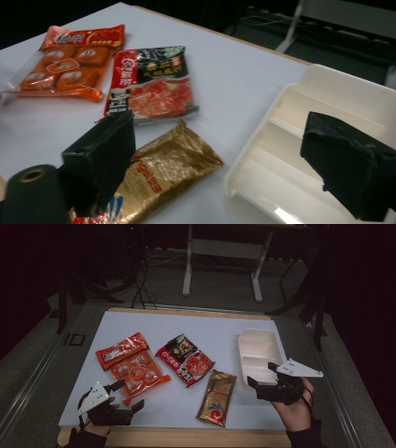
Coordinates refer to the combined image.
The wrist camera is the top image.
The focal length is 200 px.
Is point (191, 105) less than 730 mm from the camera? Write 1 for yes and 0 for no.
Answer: 1
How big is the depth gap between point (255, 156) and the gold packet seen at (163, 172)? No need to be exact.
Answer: 40 mm
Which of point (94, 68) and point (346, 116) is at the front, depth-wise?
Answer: Point (346, 116)
